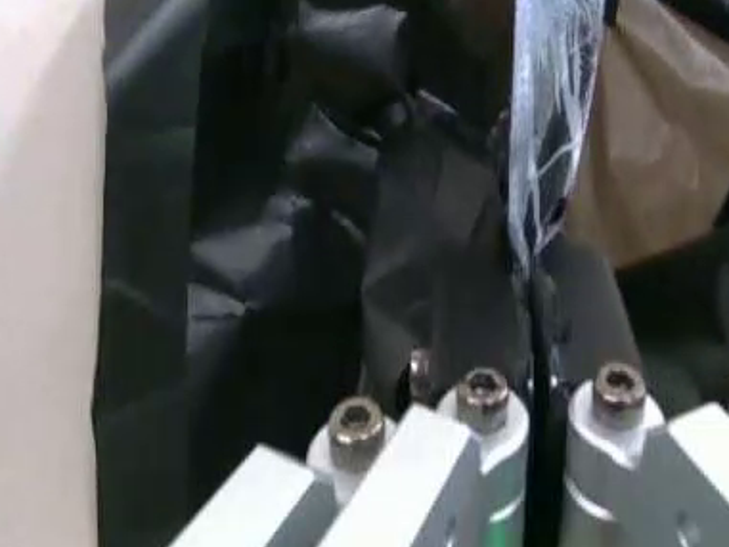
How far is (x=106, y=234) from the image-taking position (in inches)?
12.96

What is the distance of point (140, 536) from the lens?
1.283ft

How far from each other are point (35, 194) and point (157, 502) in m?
0.147

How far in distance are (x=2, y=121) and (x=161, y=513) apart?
18.4cm

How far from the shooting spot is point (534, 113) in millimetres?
109

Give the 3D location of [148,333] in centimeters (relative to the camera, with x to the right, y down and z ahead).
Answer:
(-11.4, 2.4, 35.8)

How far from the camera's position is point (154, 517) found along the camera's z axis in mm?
392

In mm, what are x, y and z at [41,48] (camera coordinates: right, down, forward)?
(-165, -88, 343)

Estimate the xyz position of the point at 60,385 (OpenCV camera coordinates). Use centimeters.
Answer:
(-17.5, 4.8, 39.6)

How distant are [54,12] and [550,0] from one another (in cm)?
30.8

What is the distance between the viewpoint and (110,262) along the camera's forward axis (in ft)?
1.096

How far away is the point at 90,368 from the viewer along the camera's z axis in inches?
15.79

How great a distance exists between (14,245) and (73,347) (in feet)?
0.182

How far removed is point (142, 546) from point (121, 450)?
51 millimetres

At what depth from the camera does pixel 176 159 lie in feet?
1.104

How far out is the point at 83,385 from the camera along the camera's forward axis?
40.3cm

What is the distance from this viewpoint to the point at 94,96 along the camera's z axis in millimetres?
360

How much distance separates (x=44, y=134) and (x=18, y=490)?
0.530 feet
